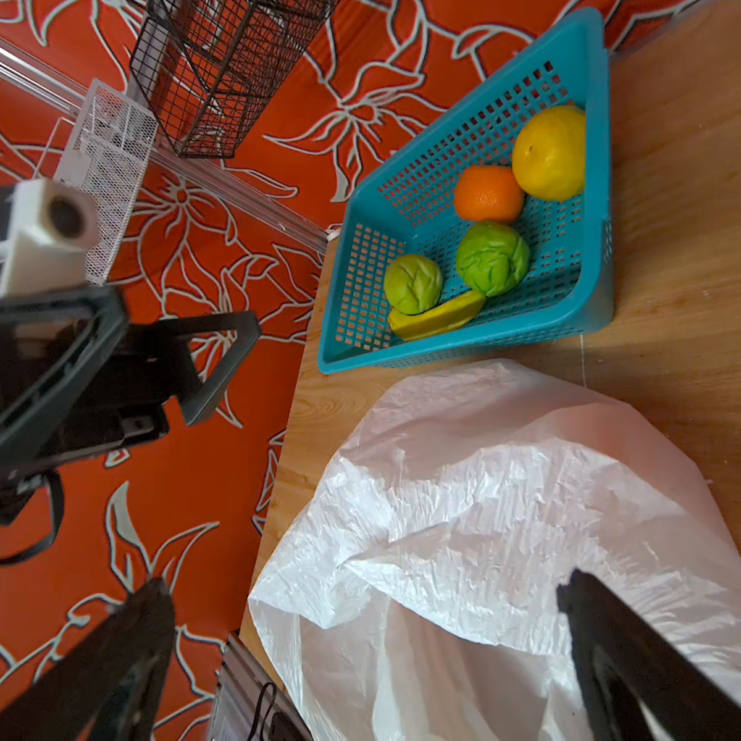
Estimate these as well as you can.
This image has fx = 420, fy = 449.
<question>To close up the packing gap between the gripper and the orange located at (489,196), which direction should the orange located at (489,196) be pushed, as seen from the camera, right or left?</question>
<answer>left</answer>
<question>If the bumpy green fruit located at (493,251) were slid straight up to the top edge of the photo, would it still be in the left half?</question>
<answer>no</answer>
